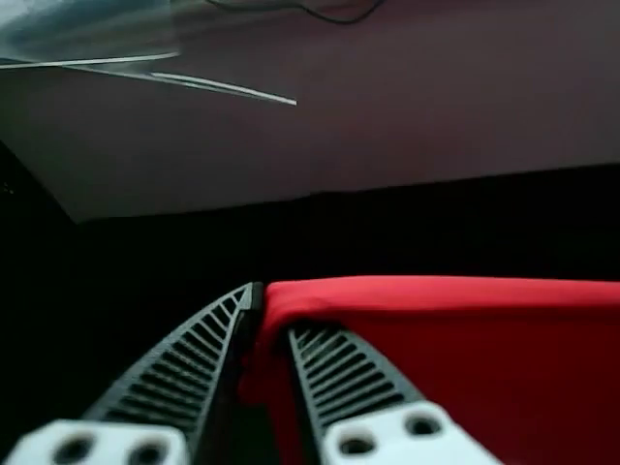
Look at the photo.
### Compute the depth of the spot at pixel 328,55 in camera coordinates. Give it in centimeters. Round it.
approx. 50 cm

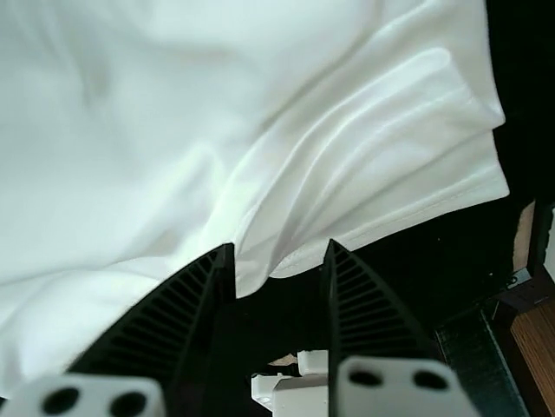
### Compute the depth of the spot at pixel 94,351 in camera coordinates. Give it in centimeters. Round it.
approx. 8 cm

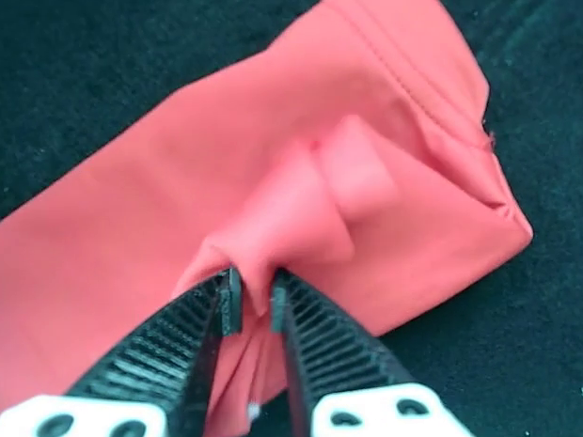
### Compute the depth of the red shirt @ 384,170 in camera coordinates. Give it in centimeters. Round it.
approx. 14 cm

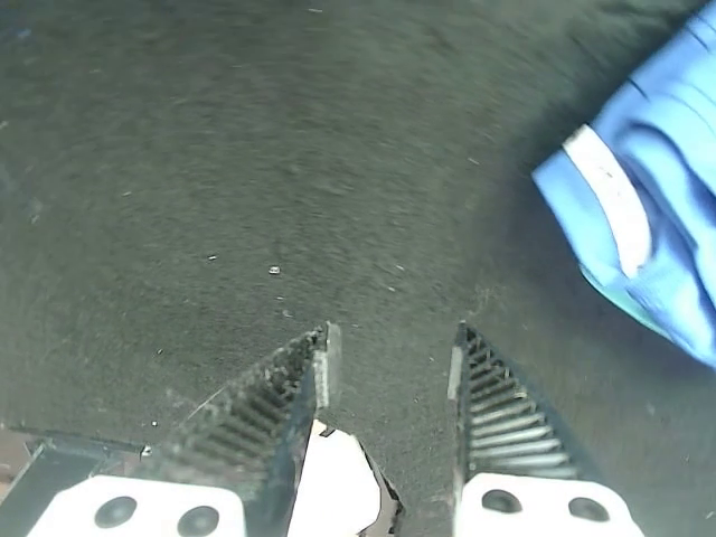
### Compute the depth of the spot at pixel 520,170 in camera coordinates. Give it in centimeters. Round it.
approx. 21 cm

